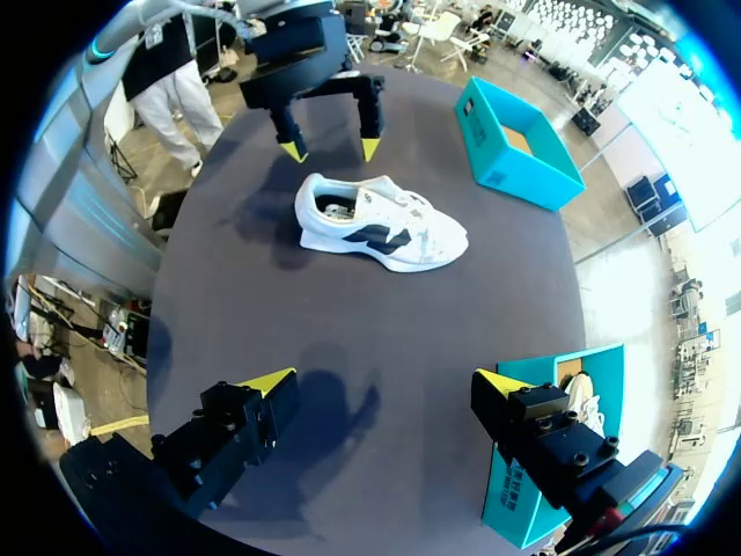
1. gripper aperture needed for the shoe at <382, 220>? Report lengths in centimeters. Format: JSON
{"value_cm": 11.8}
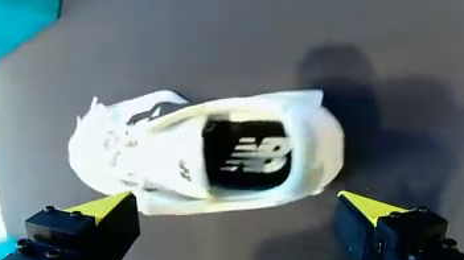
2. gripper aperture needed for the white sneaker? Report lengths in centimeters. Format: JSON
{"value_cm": 7.4}
